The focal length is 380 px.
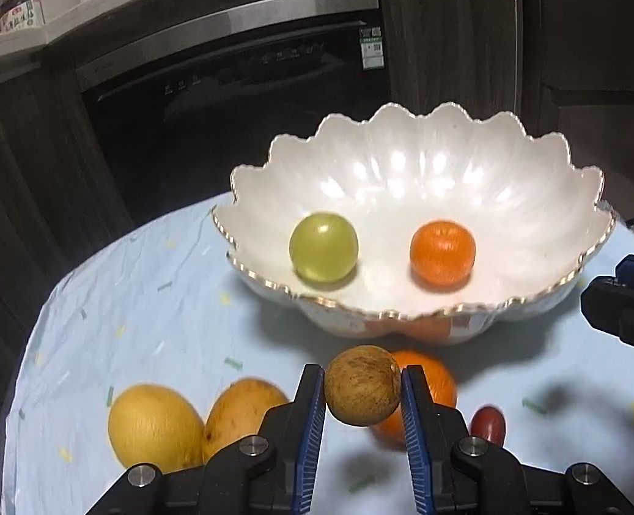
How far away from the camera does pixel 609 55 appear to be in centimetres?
58.5

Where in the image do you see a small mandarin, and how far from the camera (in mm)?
[441,251], 226 mm

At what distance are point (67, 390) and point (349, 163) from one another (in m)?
0.32

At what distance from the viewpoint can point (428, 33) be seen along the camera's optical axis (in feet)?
2.08

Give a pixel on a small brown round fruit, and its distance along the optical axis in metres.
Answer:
[361, 392], 0.105 metres

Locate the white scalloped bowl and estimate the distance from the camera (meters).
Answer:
[489, 158], 0.321 meters

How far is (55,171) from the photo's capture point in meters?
0.53

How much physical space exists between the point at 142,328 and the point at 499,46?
33.02 inches

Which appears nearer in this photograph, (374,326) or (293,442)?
(293,442)

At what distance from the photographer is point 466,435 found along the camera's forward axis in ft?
0.26

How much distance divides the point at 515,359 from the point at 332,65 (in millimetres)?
632

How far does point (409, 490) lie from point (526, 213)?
9.23 inches

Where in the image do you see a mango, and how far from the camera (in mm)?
(239,412), 167 mm

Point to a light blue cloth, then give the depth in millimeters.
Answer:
(121, 306), 302 millimeters

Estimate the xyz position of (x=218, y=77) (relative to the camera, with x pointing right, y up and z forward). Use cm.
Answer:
(-18.9, 33.2, 62.3)

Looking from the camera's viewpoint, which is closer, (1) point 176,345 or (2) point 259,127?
(1) point 176,345

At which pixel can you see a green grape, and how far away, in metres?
(323, 246), 0.244 metres

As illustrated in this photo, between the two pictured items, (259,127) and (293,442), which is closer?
(293,442)

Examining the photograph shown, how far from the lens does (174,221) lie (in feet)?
1.31

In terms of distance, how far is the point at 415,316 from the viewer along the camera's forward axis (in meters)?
0.16

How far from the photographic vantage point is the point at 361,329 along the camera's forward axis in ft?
0.60

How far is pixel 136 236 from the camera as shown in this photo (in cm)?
39.3

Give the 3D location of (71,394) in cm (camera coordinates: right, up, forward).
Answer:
(-19.3, -9.9, 23.0)
